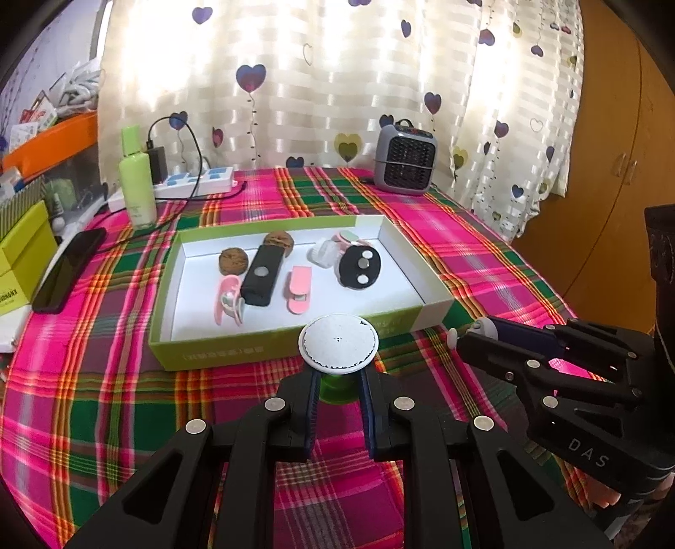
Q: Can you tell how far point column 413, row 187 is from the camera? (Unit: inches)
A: Seen from the camera, point column 413, row 187 lies at a depth of 17.8 in.
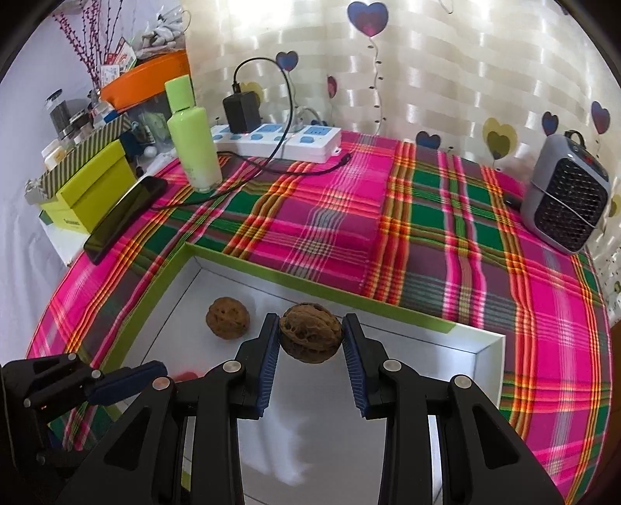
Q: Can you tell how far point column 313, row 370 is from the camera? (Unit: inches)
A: Seen from the camera, point column 313, row 370 lies at a depth of 5.6 in.
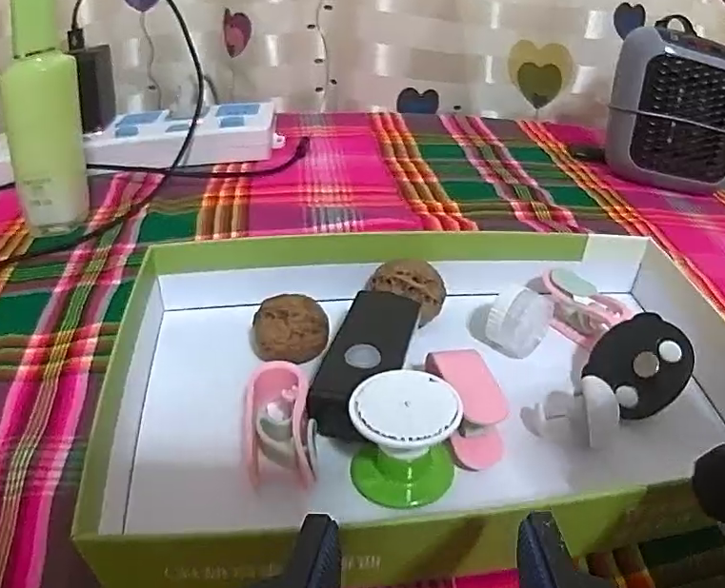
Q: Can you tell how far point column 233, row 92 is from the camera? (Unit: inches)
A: Seen from the camera, point column 233, row 92 lies at a depth of 21.0 in.
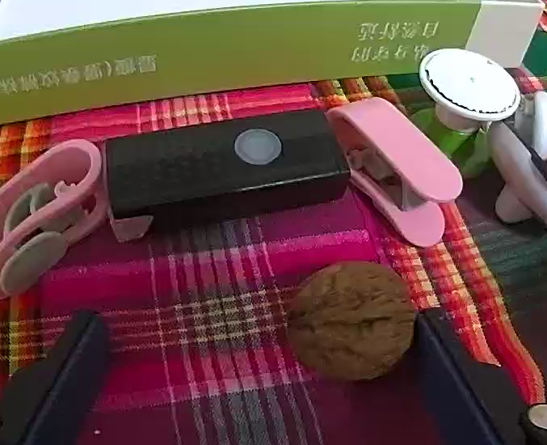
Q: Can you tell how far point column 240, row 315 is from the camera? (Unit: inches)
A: Seen from the camera, point column 240, row 315 lies at a depth of 5.0 in.
